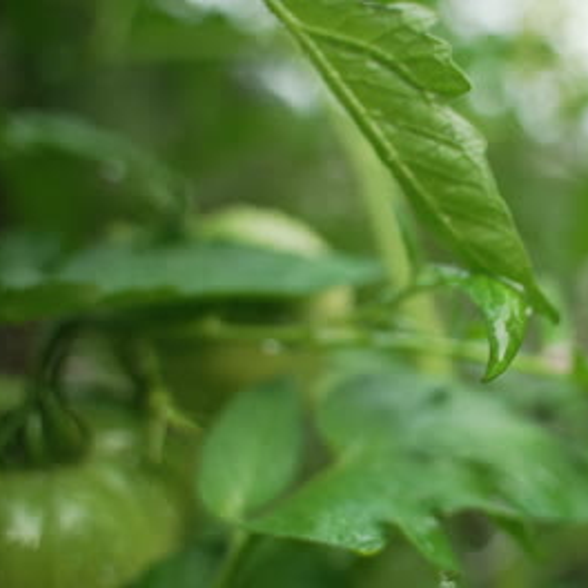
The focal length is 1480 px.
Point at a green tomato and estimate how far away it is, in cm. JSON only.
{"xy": [230, 357], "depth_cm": 39.8}
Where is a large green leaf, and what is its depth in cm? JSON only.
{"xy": [430, 466], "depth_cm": 34.8}
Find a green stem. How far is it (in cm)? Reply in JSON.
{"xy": [366, 341], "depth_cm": 36.2}
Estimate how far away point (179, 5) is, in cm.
52.3
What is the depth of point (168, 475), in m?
0.38
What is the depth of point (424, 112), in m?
0.29
